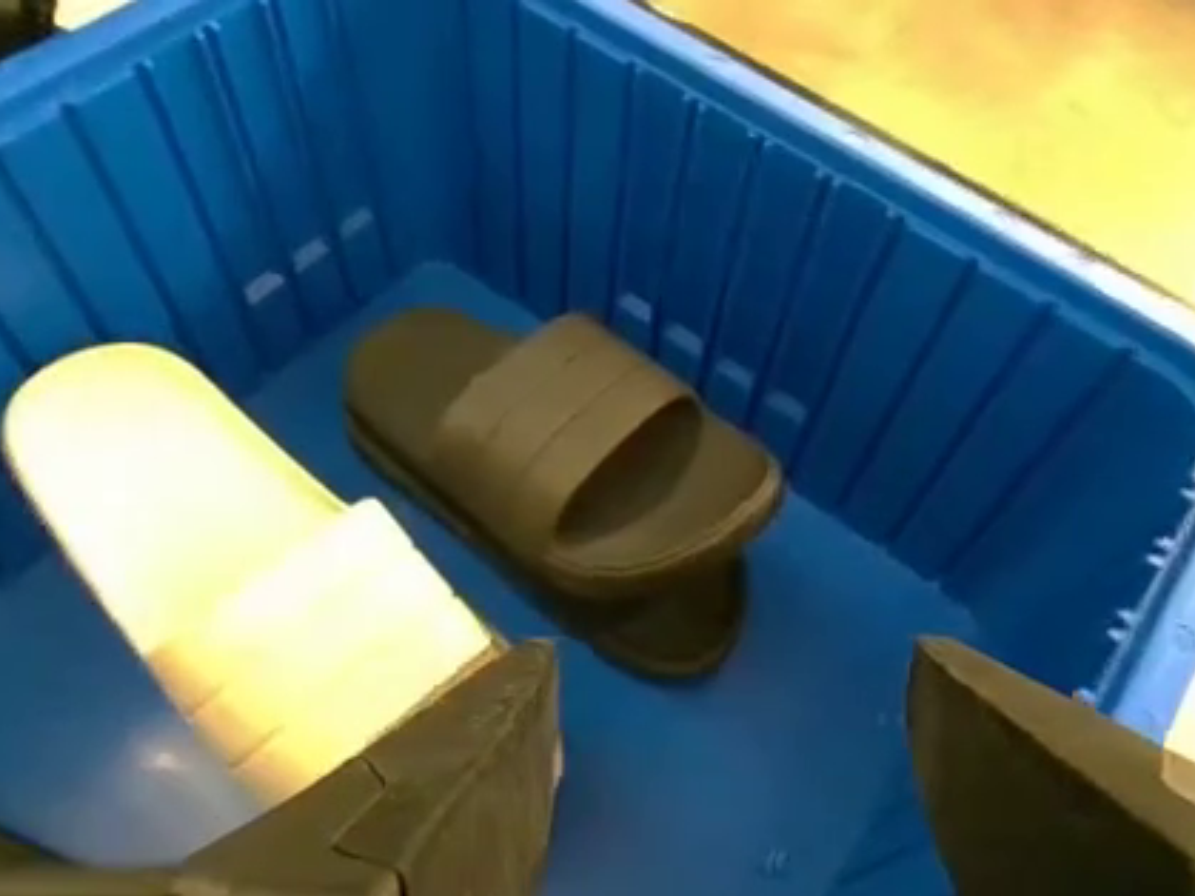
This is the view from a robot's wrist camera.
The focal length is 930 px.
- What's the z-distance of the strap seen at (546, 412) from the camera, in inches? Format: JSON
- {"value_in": 14}
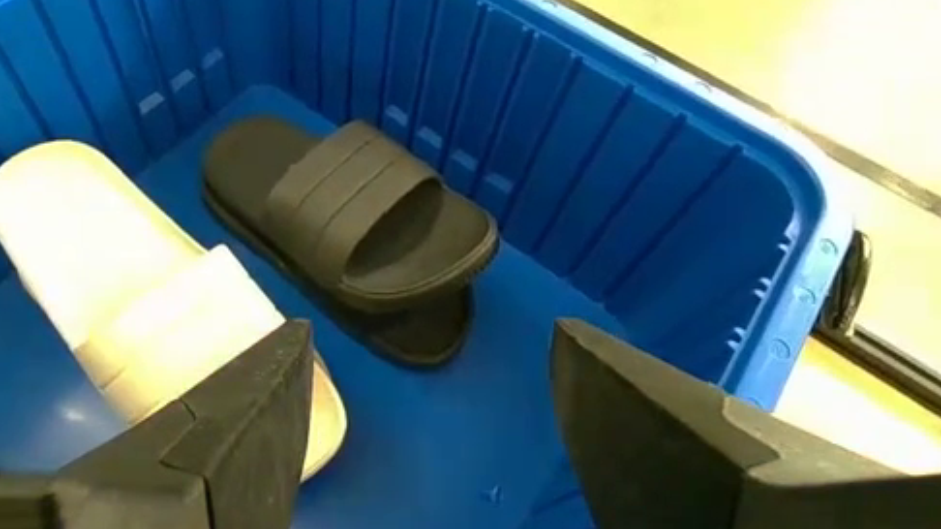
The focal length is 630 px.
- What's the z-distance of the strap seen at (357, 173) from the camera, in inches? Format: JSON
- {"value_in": 14}
